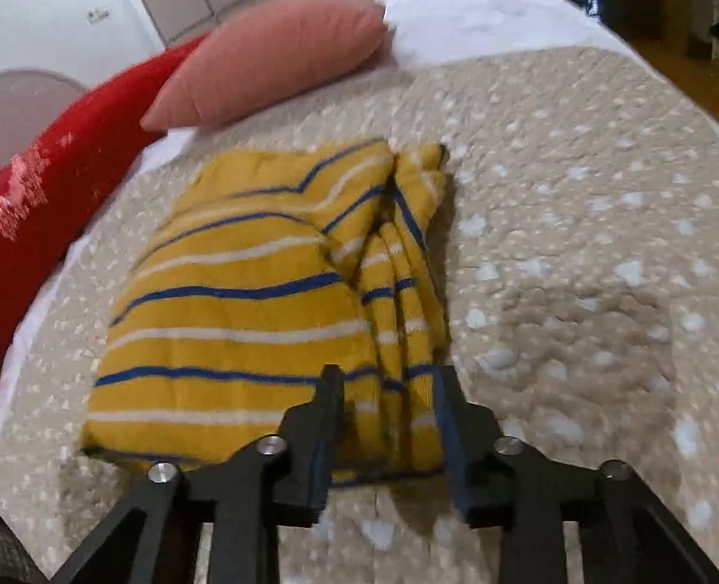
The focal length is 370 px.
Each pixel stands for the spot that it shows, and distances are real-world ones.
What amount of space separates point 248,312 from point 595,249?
0.191 m

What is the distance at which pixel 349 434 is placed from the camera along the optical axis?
11.3 centimetres

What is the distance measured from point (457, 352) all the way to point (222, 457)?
0.395 feet

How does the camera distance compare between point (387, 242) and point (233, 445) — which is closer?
point (233, 445)

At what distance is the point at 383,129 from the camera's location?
0.347 metres

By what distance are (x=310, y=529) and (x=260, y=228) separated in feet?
0.489

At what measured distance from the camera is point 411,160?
0.763ft

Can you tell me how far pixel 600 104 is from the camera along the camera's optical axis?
25.9cm

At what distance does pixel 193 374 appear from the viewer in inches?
5.73

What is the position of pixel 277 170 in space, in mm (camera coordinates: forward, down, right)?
(241, -84, -57)

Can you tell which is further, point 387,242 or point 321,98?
point 321,98

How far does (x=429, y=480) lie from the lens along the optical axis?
145 millimetres

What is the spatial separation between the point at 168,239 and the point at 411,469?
7.51 inches

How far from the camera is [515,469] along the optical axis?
66 mm

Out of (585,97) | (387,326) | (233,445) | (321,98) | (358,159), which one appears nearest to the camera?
(233,445)

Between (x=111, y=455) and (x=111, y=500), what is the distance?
0.070 metres

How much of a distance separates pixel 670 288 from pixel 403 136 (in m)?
0.266

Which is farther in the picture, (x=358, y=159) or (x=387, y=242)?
(x=358, y=159)

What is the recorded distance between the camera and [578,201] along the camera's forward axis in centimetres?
20.6

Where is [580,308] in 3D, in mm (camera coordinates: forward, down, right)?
(165, 9, 114)

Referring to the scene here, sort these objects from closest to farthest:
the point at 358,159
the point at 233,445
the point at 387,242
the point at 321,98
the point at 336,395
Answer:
the point at 336,395
the point at 233,445
the point at 387,242
the point at 358,159
the point at 321,98

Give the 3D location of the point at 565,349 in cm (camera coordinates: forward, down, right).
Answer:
(15.6, 2.9, 9.9)

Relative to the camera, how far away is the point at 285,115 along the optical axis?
0.473 meters
